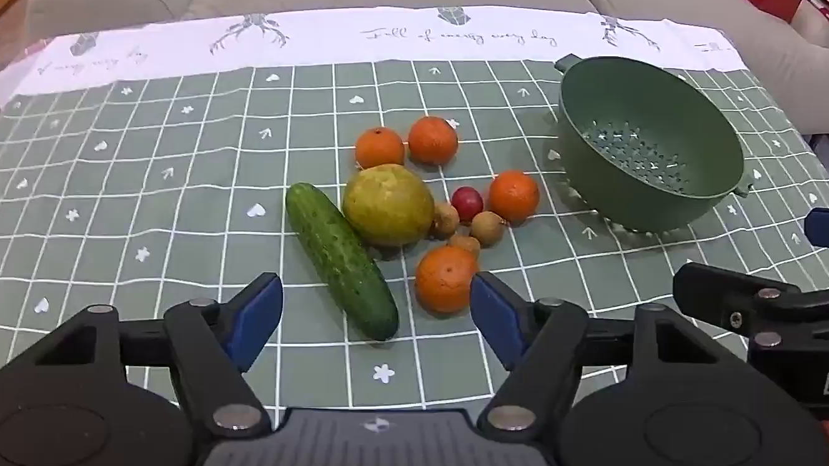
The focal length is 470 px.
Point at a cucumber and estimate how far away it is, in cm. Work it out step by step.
Position in the image: (341, 258)
Endpoints: (319, 275), (364, 247)
Span in pixels = sqrt((364 - 319)**2 + (275 - 247)**2) = 53 px
True span ~ 3.9 cm
Depth = focal length * true span / span in pixels = 470 * 3.9 / 53 = 34.6 cm
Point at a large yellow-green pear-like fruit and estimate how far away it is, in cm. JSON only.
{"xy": [388, 205], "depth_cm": 32.3}
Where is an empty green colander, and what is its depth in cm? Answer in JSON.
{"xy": [649, 141], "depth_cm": 44.7}
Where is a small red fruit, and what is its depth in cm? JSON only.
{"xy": [466, 202], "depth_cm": 37.3}
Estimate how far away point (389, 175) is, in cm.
33.3
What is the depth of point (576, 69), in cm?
41.5
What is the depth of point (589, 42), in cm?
60.2
